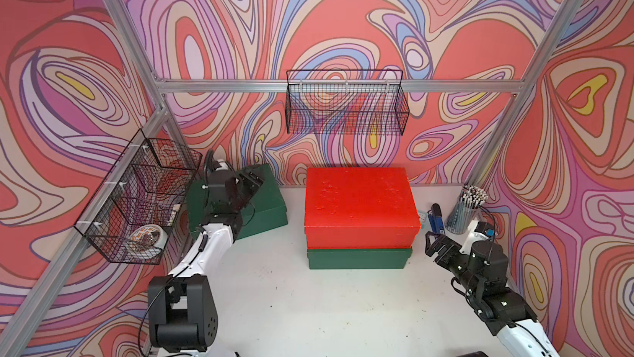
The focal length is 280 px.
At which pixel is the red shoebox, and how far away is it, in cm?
(344, 208), 86.9 cm
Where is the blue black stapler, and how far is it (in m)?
(435, 216), 1.076 m
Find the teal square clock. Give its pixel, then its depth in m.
(424, 220), 1.079 m
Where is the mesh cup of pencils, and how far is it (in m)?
(462, 217), 1.004 m
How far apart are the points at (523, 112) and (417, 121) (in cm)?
33.8
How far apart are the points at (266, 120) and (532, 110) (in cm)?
89.2
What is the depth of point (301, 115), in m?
1.017
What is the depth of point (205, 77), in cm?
90.6
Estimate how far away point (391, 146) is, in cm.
112.8
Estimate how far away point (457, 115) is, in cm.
102.4
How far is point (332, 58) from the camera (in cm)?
87.6
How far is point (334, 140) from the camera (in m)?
1.101
